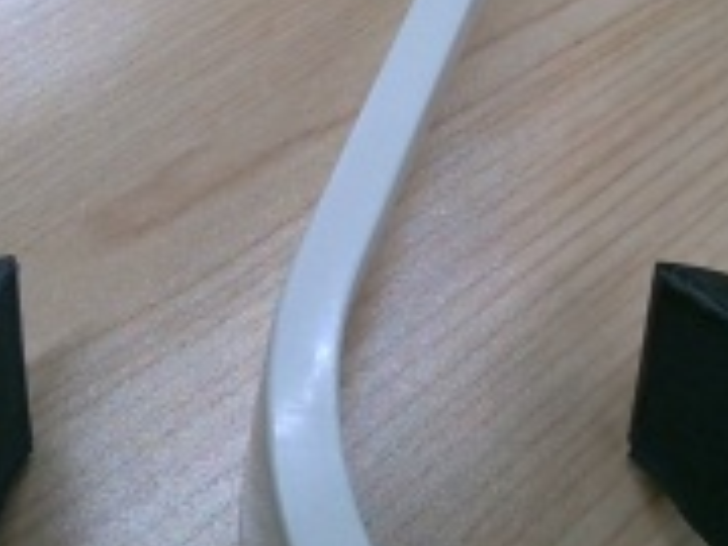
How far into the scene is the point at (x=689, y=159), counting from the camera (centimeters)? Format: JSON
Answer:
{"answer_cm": 13.1}
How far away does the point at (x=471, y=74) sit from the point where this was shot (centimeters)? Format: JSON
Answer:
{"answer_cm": 13.5}
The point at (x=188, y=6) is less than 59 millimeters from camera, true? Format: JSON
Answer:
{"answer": false}
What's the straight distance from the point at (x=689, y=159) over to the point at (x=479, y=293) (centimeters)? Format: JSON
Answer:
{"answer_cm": 3.9}
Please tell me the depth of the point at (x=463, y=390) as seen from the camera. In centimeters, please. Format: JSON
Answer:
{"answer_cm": 11.0}
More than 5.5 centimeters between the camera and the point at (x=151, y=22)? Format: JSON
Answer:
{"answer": true}
